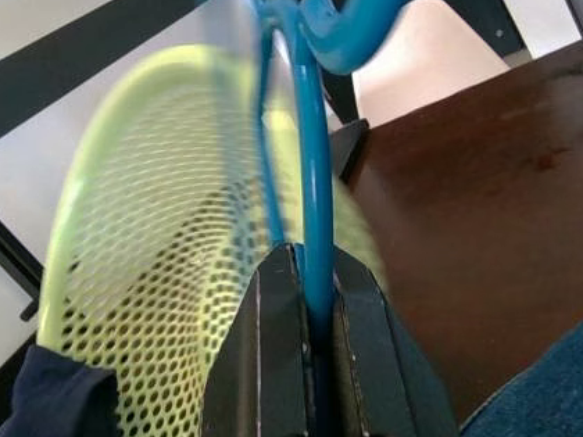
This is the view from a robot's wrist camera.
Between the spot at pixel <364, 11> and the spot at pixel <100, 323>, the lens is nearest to the spot at pixel <364, 11>.
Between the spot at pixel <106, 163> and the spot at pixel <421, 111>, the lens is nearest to the spot at pixel <106, 163>.
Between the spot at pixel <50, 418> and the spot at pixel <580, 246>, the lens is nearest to the spot at pixel <50, 418>.
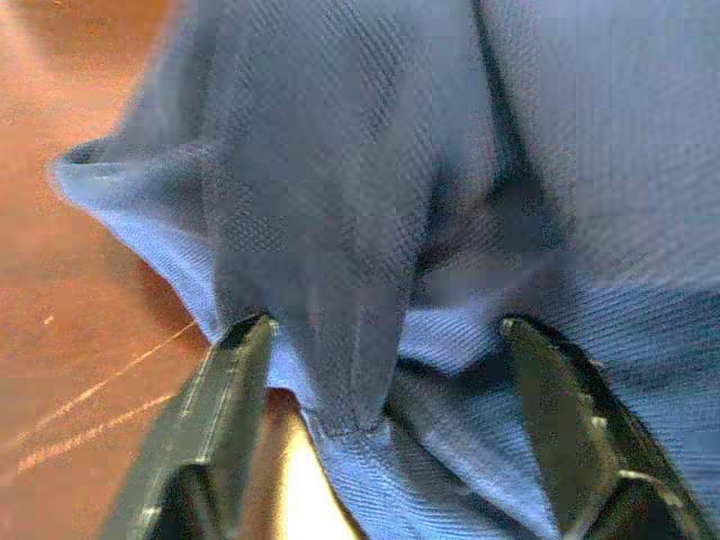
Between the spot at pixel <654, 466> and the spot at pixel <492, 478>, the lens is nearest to the spot at pixel <654, 466>.
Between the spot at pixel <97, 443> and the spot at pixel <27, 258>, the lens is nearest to the spot at pixel <97, 443>.
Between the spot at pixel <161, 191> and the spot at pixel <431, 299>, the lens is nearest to the spot at pixel <431, 299>.
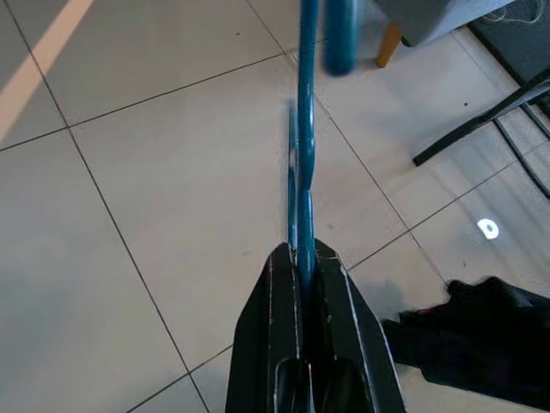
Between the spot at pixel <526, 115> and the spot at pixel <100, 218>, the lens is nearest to the spot at pixel <100, 218>.
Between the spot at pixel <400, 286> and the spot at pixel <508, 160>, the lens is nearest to the spot at pixel <400, 286>.
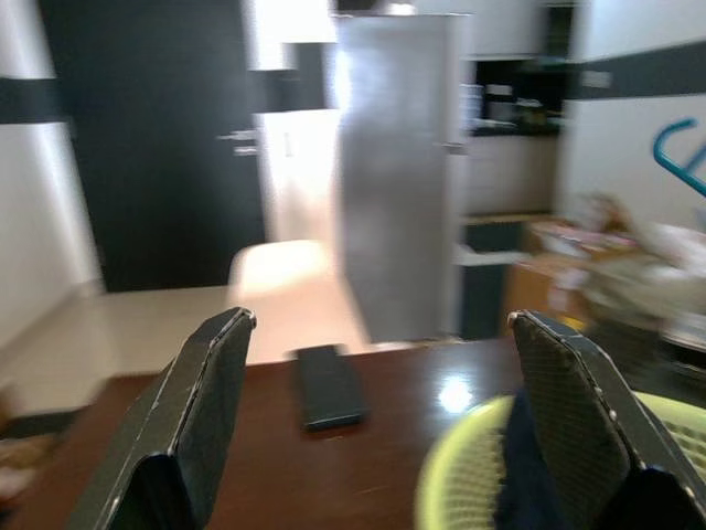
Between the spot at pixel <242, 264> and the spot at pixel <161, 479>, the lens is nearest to the spot at pixel <161, 479>.
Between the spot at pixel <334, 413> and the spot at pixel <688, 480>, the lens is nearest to the spot at pixel <688, 480>.
